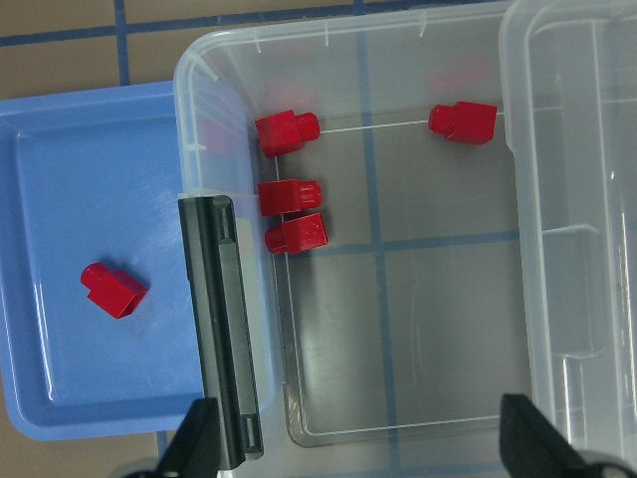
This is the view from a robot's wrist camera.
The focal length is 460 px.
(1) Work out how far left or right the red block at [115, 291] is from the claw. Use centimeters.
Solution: 21.1 centimeters left
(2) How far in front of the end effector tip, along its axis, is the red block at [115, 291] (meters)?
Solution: about 0.279 meters
